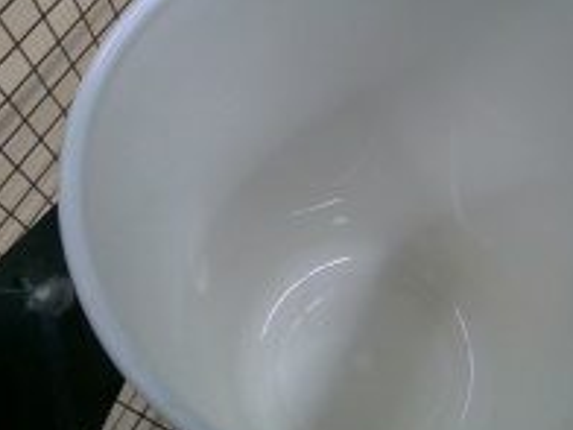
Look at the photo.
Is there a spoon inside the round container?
No, there is no spoon to be seen inside it.
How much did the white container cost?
The photo can't show what the container cost, so I can't tell.
How far is the cup seen at [410, 206] from me, looking through this camera? Answer in cm.
11.2 cm
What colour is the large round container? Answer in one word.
White
